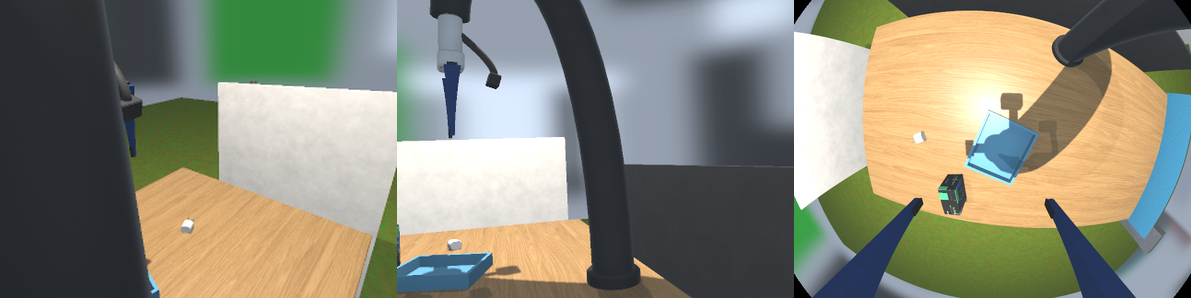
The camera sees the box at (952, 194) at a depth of 318 millimeters.
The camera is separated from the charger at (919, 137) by 345 millimeters.
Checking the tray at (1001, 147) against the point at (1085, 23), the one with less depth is the point at (1085, 23).
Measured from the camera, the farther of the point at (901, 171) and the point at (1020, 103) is the point at (901, 171).
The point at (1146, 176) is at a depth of 384 millimeters.
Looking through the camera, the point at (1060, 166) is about 379 millimeters away.
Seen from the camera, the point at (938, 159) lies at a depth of 384 millimeters.
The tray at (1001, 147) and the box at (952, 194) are 163 millimeters apart.
